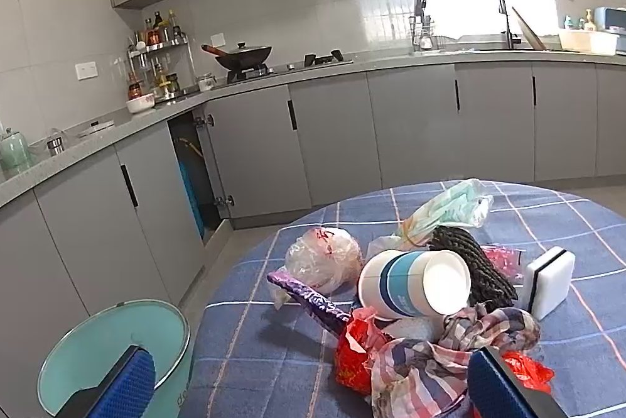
For someone standing behind the camera and looking the same way, is the sponge to their right or left?
right

In the camera view, does sliding the sponge toward the paper cup mean moving it left or right?
left

Seen through the front of a slide of this image, which side holds the paper cup, left or right?
right

If every pixel's y were replaced by height minus y, which side would the checked rag land on, left or right?
right

Scanning sideways across the image, starting from which edge, right or left, would the checked rag turn up later?
left

